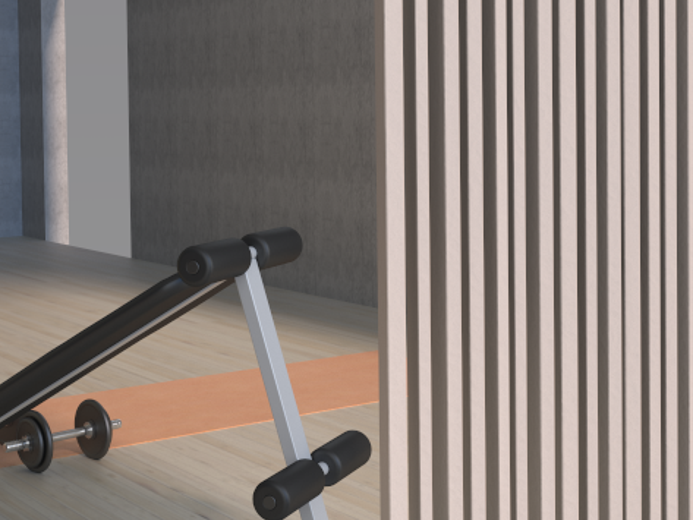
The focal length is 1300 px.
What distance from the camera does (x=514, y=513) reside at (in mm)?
1247

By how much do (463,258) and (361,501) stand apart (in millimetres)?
2298

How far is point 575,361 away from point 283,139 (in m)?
5.87

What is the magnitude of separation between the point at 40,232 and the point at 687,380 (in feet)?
29.3

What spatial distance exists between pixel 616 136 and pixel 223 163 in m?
6.41

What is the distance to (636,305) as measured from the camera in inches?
51.6

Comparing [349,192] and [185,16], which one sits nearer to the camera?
[349,192]

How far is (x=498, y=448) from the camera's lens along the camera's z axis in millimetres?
1220

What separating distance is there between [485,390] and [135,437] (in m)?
2.94

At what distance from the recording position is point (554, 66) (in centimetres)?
125

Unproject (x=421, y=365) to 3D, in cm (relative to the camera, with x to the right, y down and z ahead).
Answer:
(7, 9, 116)

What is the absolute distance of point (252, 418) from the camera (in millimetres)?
4287

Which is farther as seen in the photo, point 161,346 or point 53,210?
point 53,210

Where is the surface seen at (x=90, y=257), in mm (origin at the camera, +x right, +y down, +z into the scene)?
(-1730, -20, 8728)

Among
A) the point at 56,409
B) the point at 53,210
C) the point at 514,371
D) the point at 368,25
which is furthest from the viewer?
the point at 53,210

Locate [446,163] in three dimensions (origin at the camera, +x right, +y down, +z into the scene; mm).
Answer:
(88, -86, 1154)

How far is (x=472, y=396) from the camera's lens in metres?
1.20

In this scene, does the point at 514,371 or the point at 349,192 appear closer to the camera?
the point at 514,371

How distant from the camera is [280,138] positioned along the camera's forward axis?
709 cm

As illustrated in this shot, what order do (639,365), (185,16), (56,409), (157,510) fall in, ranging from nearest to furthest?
(639,365) < (157,510) < (56,409) < (185,16)

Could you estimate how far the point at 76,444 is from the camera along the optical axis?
3.96 meters

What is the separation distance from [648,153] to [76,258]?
764 centimetres

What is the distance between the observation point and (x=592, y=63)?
125cm
